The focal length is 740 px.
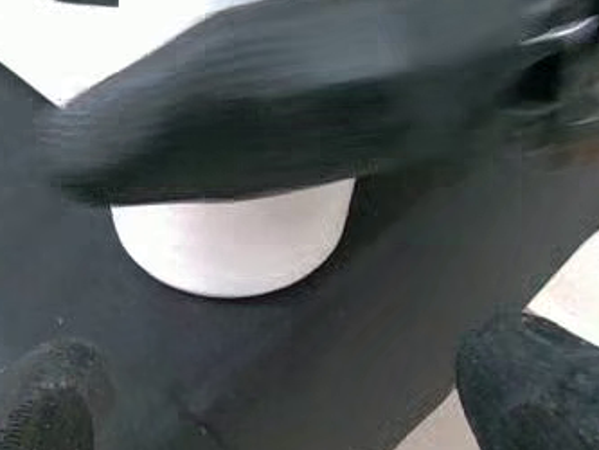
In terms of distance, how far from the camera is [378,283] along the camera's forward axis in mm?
204

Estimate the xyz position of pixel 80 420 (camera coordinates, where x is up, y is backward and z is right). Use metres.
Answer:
(-0.023, -0.083, -0.026)

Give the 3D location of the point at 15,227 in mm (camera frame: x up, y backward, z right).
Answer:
(-1, -193, -77)

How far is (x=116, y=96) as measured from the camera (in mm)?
85

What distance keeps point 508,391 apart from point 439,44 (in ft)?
0.13

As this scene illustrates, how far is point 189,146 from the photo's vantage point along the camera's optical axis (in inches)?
3.37

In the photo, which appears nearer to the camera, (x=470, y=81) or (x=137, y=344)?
(x=470, y=81)

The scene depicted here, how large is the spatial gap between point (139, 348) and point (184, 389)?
0.02m

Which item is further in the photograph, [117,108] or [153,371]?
[153,371]

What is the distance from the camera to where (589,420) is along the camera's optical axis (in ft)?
0.24

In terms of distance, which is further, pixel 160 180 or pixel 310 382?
pixel 310 382

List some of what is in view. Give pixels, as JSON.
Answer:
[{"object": "socket", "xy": [234, 229]}]

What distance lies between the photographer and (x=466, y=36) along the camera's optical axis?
8.8 centimetres

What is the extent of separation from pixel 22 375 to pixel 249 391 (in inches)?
3.91

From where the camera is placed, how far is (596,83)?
10.7cm

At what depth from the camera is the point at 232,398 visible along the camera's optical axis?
0.17 meters

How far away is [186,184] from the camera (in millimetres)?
90
